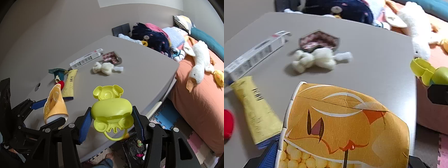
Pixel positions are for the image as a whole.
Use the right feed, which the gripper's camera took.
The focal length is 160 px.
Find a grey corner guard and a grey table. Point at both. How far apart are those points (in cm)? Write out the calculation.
Grey corner guard: pixel (319, 41), depth ≈ 32.2 cm
Grey table: pixel (373, 61), depth ≈ 30.9 cm
Difference in the image plane ≈ 12.1 cm
Depth difference = 32.2 − 30.9 = 1.3 cm
Straight-line distance = √(difference in the image plane² + depth difference²) = √(12.1² + 1.3²) = 12.2 cm
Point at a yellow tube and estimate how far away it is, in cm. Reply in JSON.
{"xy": [257, 108], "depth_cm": 19.8}
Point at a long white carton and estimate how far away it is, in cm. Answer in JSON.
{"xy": [257, 56], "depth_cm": 28.0}
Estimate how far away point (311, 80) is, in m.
0.27
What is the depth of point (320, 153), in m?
0.10
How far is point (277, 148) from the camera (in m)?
0.10
